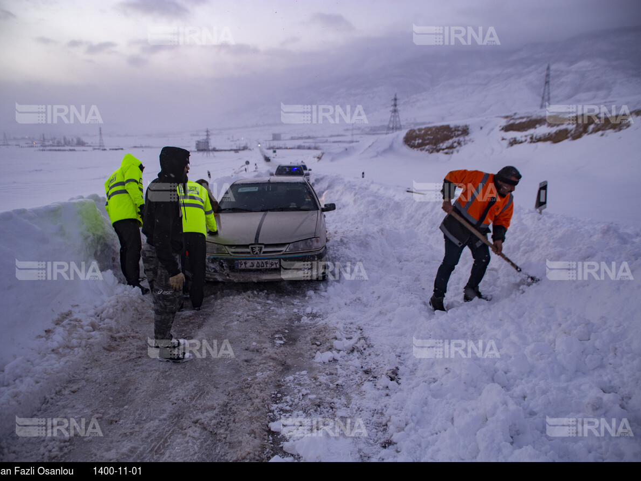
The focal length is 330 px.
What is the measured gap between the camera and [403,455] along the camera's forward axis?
2.13 m

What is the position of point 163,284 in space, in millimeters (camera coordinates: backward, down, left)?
(-3053, 405, 1460)

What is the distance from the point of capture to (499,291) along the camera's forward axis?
4270mm

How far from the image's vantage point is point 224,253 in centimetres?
443

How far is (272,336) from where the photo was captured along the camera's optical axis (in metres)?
3.68

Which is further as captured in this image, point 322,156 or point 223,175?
point 322,156

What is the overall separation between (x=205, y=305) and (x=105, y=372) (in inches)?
59.7

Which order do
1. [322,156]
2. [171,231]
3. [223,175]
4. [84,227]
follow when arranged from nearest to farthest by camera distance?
[171,231] < [84,227] < [223,175] < [322,156]

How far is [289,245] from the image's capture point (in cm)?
450

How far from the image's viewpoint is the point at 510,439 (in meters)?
2.14

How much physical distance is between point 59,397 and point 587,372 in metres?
4.28

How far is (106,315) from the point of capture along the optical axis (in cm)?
370

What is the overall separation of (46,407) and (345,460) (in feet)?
7.59

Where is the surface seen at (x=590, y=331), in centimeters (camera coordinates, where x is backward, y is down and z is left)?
(-308, 85, -251)

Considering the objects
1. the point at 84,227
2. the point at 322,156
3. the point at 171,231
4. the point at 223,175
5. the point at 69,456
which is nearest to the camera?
the point at 69,456

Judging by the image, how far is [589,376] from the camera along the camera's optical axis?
8.68 feet

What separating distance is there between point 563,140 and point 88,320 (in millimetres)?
21548

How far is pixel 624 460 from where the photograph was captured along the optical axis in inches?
79.4

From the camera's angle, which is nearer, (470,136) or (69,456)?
(69,456)

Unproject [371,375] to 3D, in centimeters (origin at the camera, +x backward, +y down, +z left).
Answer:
(-299, 122, -46)

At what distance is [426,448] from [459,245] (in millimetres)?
2452

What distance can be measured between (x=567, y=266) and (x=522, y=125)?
75.7 ft

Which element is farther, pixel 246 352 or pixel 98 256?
pixel 98 256
